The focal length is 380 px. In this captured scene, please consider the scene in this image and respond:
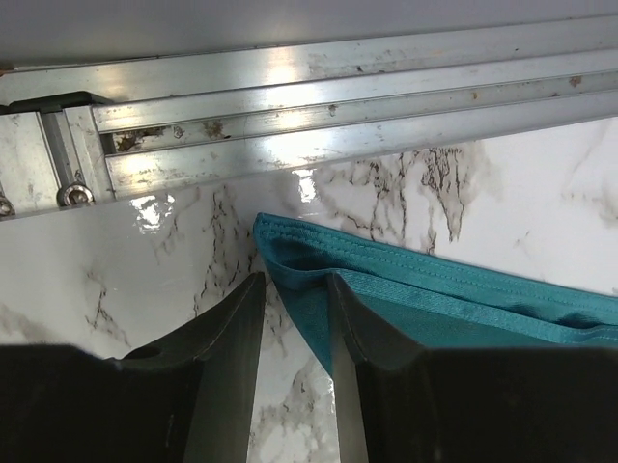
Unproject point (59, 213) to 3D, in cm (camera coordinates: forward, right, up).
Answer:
(13.4, -9.1, 0.8)

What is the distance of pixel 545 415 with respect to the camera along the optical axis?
0.030 meters

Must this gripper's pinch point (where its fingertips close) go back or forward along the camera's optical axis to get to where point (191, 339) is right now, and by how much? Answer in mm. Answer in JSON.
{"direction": "back", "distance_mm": 65}

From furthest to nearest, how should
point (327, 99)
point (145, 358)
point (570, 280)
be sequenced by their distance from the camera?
1. point (570, 280)
2. point (327, 99)
3. point (145, 358)

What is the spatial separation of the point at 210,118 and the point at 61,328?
0.331 ft

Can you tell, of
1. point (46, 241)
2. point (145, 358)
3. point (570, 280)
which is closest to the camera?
point (145, 358)

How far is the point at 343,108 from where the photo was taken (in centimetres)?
16.2

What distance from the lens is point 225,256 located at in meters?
0.148

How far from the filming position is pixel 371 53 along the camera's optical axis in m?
0.163

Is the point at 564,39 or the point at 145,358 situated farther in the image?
the point at 564,39

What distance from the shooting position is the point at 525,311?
17.7 cm

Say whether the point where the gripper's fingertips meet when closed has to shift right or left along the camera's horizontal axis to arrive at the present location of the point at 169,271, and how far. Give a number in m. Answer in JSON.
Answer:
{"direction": "left", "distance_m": 0.049}

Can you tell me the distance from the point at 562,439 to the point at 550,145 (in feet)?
0.552

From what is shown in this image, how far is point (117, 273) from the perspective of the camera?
5.62 inches

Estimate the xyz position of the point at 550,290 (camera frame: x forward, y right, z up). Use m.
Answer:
(0.178, 0.114, -0.026)

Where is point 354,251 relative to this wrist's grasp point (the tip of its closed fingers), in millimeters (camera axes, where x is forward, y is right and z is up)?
(3, 24, 13)

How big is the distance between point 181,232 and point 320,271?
0.181ft

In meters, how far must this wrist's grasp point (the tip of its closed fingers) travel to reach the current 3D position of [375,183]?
0.051

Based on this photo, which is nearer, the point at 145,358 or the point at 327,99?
the point at 145,358

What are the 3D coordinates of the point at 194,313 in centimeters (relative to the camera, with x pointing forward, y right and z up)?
(15.2, -4.7, -3.1)

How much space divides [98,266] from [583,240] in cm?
21.3

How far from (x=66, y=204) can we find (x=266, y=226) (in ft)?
0.268

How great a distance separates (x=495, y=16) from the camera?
0.166 metres

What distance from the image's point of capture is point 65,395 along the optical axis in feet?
0.109

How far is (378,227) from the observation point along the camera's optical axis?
15.7cm

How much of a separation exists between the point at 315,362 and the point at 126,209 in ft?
0.327

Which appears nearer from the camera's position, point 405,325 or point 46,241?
point 46,241
